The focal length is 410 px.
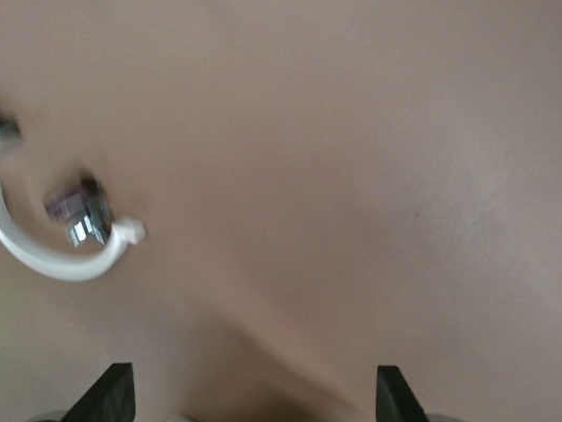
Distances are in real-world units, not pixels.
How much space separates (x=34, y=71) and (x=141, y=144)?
123 millimetres

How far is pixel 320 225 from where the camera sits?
0.453 metres

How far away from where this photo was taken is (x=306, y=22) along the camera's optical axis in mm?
371

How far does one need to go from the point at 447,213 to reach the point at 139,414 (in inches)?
21.28

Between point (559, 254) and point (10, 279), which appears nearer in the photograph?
point (559, 254)

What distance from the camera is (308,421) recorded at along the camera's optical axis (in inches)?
23.28

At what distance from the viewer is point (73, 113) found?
428mm

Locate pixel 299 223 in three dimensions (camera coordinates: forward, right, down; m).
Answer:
(0.455, 0.020, 0.014)

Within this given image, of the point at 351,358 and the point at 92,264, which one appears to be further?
the point at 351,358

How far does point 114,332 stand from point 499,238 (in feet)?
1.628

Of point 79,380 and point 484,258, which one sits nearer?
point 484,258

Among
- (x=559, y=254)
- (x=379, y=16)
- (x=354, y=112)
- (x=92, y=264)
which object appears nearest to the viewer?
(x=379, y=16)

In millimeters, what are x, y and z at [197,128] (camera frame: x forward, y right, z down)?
(421, -85, -83)

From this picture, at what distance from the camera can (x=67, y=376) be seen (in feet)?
1.978

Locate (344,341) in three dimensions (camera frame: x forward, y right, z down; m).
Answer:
(0.519, 0.082, 0.168)

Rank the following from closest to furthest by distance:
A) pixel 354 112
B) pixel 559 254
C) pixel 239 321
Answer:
1. pixel 354 112
2. pixel 559 254
3. pixel 239 321

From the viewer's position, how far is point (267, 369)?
1.819 feet

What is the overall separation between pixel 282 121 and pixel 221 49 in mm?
86

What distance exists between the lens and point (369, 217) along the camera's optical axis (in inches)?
17.46

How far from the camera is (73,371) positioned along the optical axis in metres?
0.595

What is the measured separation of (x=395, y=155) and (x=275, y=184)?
125mm

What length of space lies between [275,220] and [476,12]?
0.267 metres

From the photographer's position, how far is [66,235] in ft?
1.616
